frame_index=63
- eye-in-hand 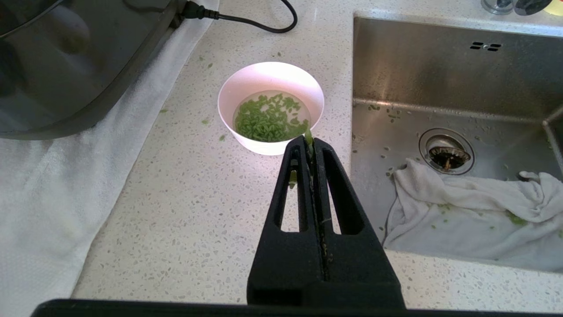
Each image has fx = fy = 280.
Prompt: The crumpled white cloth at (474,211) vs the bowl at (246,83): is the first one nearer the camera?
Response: no

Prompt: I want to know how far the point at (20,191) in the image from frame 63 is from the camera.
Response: 13.0 in

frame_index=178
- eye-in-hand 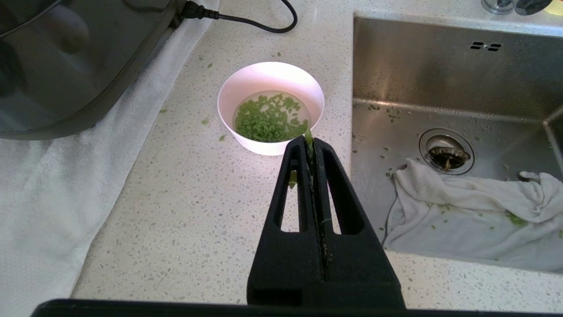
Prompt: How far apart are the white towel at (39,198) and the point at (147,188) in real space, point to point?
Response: 5.1 in

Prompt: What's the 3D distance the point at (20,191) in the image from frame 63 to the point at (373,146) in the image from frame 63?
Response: 22.5 in

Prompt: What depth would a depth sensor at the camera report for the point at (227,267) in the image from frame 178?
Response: 11.0 in

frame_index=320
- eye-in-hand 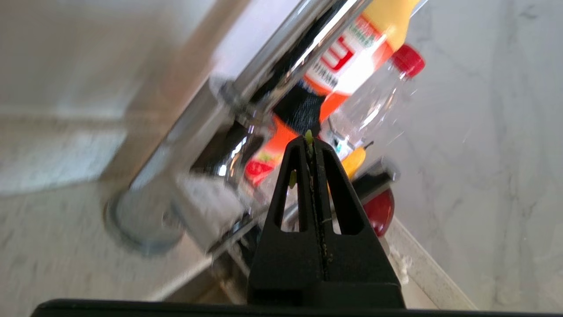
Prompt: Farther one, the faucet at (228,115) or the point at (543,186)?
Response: the point at (543,186)

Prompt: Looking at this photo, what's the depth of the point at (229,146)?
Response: 5.8 in

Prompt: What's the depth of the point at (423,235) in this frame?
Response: 18.7 in

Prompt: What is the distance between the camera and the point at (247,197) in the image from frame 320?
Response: 6.2 in

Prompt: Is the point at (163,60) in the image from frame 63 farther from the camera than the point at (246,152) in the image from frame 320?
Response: yes

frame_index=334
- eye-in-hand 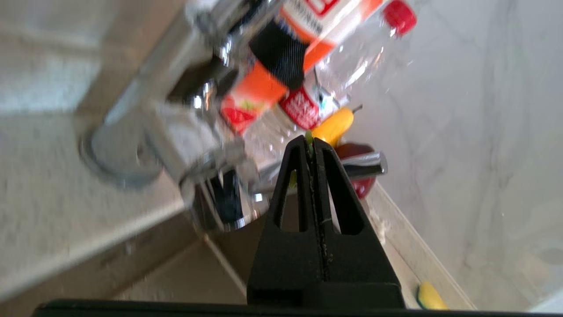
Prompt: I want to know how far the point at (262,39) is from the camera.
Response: 8.2 in

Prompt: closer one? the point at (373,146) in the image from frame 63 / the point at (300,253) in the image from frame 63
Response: the point at (300,253) in the image from frame 63

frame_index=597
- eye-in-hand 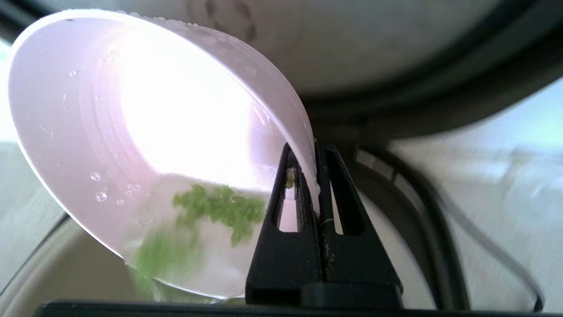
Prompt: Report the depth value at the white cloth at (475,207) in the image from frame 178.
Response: 20.8 in

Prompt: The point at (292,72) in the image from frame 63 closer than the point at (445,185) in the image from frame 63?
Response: yes

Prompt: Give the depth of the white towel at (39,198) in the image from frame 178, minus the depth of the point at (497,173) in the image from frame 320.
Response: -3.8 in

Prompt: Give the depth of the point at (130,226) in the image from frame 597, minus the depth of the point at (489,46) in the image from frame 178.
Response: -13.4 in

